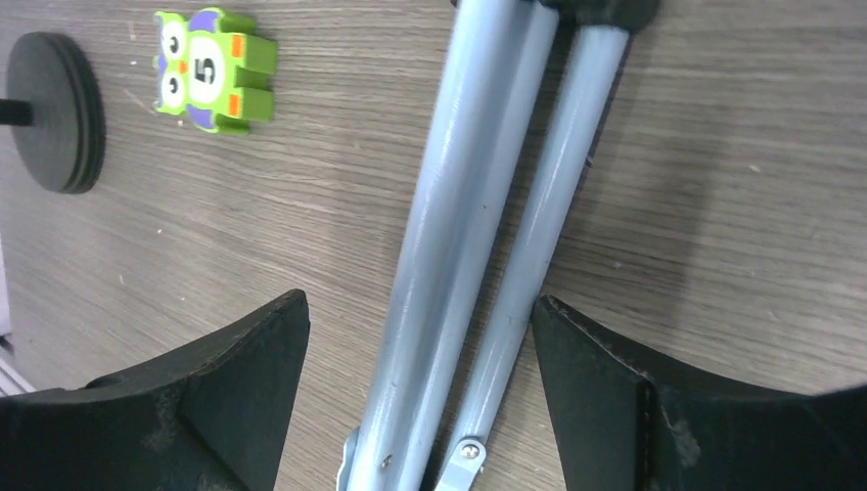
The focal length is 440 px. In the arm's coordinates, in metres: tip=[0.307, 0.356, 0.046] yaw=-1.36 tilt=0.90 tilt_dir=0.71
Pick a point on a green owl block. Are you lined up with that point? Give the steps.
Green owl block: pixel (215, 61)
Going straight down, the gripper lands at: (419, 304)
Offset right in the picture: about -0.111 m
Offset up in the picture: about 0.096 m
Picture right, in the arm's axes = (cos(yaw), sin(yaw)) = (cos(-1.36), sin(-1.36)) = (0.209, -0.978)
Picture up, in the arm's axes = (-sin(yaw), cos(yaw)) = (0.978, 0.209)
Move = offset right * picture right + offset up * picture up = -0.111 * (0.209, -0.978) + 0.096 * (0.978, 0.209) = (0.071, 0.129) m
Target = tip + move = (0.307, 0.356) + (0.071, 0.129) = (0.378, 0.485) m
Distance to move = sqrt(0.071^2 + 0.129^2) = 0.147 m
Lined up (within 0.02 m)? 0.147 >= 0.02, so no
